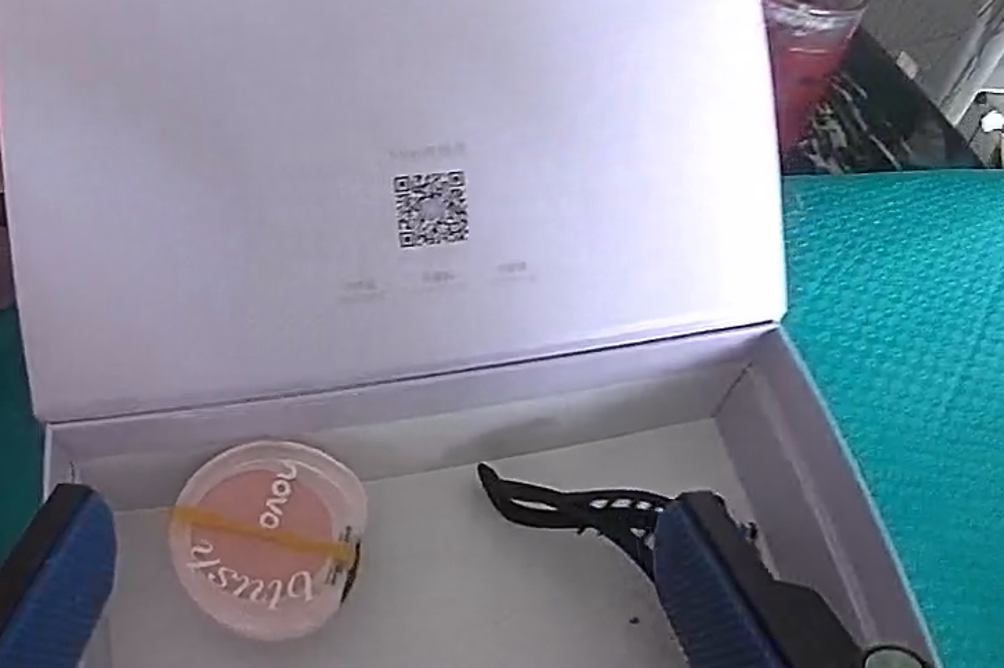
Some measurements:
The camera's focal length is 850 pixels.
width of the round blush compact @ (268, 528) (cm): 5.1
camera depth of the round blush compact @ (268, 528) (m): 0.215
